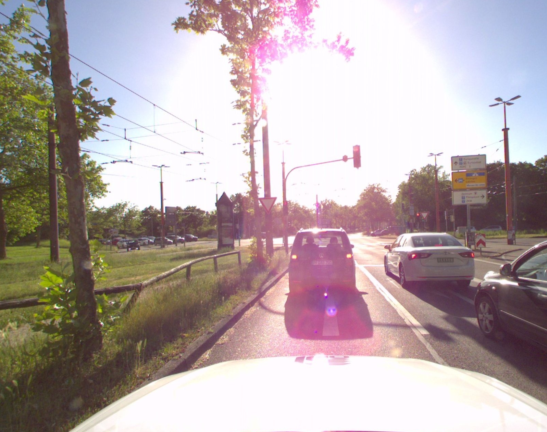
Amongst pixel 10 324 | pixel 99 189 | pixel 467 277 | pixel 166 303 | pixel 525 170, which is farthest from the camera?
pixel 525 170

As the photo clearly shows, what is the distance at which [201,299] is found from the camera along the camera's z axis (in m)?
6.56

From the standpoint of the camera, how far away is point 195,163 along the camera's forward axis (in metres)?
23.4

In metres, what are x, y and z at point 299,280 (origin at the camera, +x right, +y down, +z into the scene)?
(0.66, 1.58, 8.05)

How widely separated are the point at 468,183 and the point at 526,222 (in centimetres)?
5326

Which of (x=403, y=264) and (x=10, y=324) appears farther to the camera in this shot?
(x=403, y=264)

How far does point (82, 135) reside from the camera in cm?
415

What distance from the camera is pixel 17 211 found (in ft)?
102

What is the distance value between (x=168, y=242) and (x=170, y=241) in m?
0.30

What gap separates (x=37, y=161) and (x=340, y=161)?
78.8 ft

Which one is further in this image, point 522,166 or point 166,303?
point 522,166

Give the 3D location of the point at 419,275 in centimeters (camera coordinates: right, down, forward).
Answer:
(362, 144, 775)

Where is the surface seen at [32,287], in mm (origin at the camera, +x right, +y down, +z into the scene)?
(-6675, 2009, 10260)

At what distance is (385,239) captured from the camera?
1795 inches

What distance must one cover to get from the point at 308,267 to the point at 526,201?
66111 mm

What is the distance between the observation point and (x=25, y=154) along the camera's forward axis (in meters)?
25.9

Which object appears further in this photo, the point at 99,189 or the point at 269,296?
the point at 99,189

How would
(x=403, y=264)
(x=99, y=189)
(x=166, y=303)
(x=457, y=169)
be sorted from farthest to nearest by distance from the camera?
(x=99, y=189)
(x=457, y=169)
(x=403, y=264)
(x=166, y=303)

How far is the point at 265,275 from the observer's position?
415 inches

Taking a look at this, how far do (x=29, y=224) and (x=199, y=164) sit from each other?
24.7 metres

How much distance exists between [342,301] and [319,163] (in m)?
11.6

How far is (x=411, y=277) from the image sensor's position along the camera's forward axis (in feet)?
26.1

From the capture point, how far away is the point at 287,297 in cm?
786
